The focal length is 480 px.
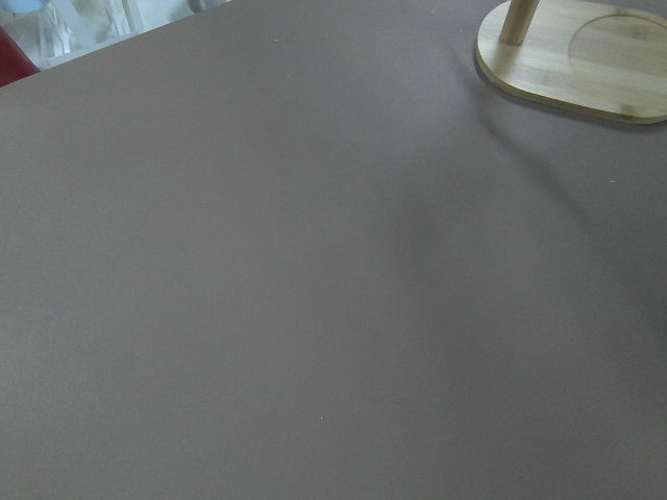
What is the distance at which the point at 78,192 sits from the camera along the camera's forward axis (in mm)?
463

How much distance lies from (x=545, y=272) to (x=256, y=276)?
24.6cm

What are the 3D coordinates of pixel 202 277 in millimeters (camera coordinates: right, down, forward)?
(-115, 22, 425)

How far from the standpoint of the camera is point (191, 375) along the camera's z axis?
39.4 centimetres

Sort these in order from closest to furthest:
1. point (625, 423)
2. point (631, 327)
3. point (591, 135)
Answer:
point (625, 423), point (631, 327), point (591, 135)

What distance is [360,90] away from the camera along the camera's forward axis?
48.9cm

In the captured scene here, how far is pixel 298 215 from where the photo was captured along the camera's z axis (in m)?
0.441

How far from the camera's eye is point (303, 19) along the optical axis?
0.527m

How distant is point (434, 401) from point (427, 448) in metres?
0.035

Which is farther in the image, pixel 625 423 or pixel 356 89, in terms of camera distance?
pixel 356 89

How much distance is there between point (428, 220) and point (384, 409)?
168 millimetres

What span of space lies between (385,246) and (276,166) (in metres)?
0.131

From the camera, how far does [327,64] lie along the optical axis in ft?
1.651

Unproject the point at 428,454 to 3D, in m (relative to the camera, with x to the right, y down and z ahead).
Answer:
(0.071, 0.151, 0.363)

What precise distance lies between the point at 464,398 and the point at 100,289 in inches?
12.62

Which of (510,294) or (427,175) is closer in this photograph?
(510,294)

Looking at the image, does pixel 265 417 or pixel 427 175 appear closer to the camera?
pixel 265 417

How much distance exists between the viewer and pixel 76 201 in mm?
460

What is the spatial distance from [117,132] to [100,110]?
0.117 feet

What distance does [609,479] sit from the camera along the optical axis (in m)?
0.351

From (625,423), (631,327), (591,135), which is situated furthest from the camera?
(591,135)

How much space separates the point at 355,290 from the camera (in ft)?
1.354

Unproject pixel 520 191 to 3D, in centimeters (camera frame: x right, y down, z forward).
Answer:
(16.9, -5.6, 43.8)
